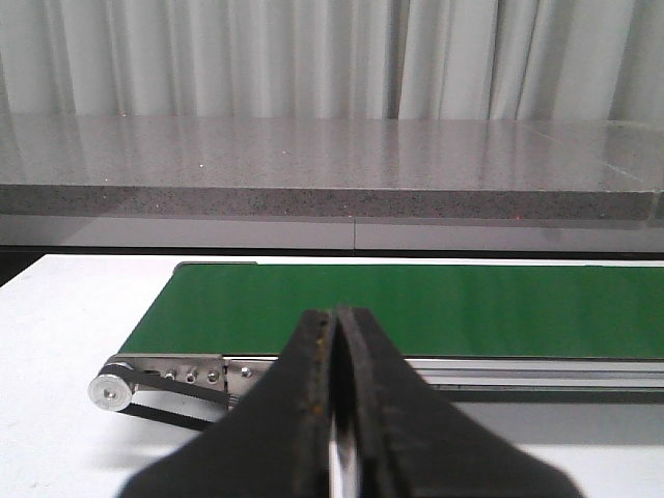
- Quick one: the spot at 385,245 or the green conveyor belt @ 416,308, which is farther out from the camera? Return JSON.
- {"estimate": "spot at 385,245"}
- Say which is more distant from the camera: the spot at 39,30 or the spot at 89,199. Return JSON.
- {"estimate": "spot at 39,30"}
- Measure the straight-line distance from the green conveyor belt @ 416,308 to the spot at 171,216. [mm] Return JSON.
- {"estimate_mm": 391}
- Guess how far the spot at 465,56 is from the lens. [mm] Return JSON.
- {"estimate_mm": 1054}
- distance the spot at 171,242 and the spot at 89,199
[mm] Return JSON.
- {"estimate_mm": 115}
